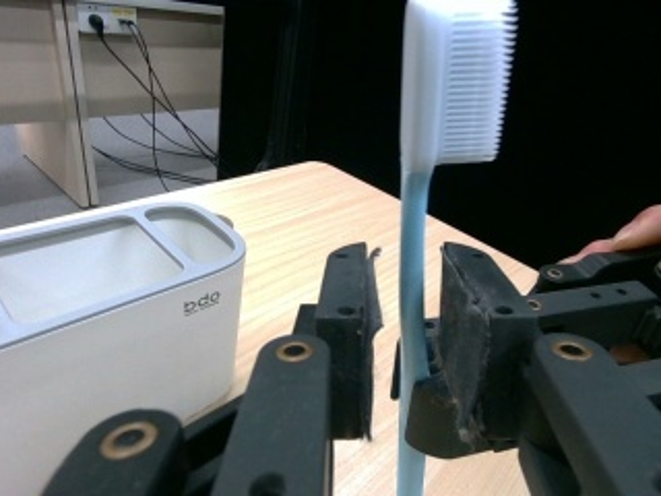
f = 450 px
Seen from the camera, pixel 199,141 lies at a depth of 217 cm.
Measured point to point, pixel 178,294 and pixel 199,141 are 209 cm apart.
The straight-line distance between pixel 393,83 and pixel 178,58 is 84 cm.
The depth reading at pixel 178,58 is 162 cm.
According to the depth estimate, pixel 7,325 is 18 cm from the camera.
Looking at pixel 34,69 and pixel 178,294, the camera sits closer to pixel 178,294.
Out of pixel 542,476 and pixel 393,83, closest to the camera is pixel 542,476.
